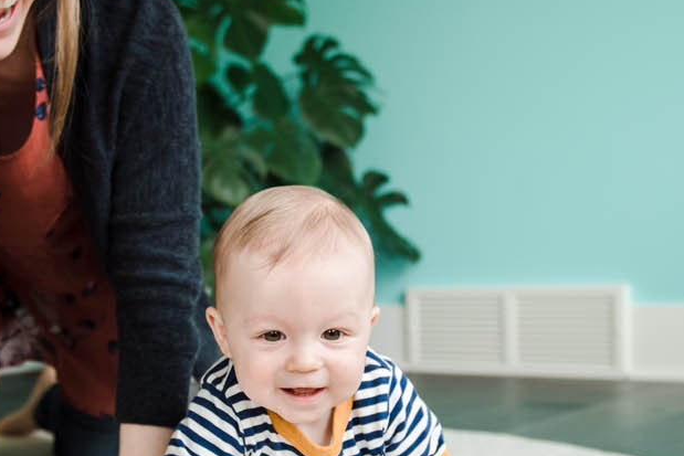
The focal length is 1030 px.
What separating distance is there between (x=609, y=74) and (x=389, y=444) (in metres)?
2.16

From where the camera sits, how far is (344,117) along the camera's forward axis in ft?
10.3

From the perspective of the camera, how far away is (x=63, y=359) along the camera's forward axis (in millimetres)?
1520

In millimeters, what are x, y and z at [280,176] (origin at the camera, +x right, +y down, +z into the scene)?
(-182, -148, 3038)

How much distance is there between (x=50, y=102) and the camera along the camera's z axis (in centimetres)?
110

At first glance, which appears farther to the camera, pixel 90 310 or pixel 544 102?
pixel 544 102

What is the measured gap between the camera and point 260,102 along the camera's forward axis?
3.13 metres

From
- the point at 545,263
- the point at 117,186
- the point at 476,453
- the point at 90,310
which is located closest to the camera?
the point at 117,186

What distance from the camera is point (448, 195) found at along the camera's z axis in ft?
10.5

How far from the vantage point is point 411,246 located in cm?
321

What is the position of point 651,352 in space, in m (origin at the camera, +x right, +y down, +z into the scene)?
(0.84, 0.34, 2.80)

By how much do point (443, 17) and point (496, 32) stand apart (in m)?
0.19

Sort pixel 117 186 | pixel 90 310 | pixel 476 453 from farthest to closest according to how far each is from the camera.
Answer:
pixel 476 453 → pixel 90 310 → pixel 117 186

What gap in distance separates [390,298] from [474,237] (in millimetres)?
362

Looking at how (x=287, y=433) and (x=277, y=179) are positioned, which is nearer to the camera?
(x=287, y=433)

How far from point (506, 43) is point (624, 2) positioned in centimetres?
36

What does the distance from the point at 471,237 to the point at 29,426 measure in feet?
5.18

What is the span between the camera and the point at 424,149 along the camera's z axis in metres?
3.25

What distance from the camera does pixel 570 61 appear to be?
297 cm

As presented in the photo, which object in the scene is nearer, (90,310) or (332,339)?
(332,339)

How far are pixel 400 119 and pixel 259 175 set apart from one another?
525 millimetres

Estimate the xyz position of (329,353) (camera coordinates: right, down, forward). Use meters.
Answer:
(-0.01, 0.11, 0.85)

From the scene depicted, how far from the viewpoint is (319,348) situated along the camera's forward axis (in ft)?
2.79
